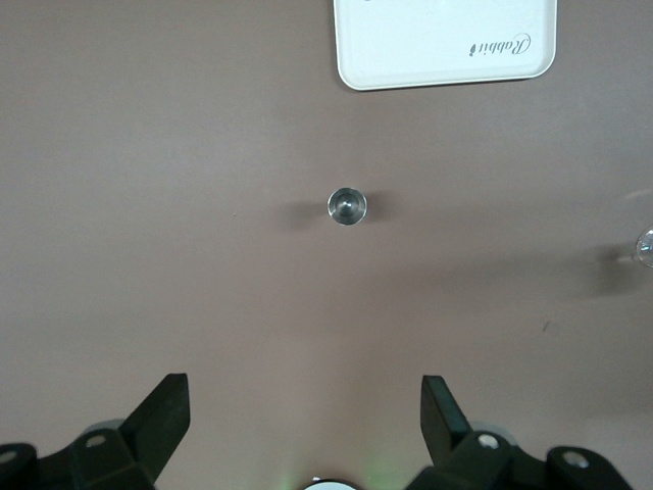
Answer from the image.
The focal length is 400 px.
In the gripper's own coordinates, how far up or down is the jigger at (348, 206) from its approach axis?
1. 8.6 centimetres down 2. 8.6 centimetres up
2
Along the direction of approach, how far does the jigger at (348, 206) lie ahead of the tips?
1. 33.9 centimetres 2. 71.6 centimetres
1
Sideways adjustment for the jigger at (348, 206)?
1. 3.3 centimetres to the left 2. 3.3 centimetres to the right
2
